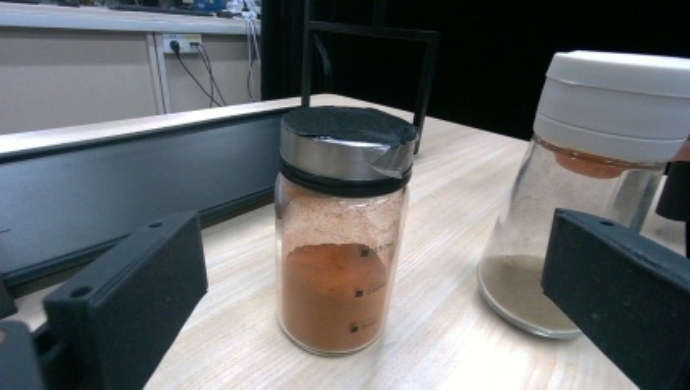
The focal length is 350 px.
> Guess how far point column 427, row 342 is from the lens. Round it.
7 inches.
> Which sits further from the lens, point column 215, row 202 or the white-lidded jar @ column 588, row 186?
Point column 215, row 202.
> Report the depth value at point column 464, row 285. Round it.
9 inches.
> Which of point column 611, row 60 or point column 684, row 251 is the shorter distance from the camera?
Point column 611, row 60.
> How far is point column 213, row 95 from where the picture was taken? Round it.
68 inches.
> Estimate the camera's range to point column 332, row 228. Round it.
5 inches.
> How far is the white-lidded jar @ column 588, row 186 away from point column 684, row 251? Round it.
9 inches.
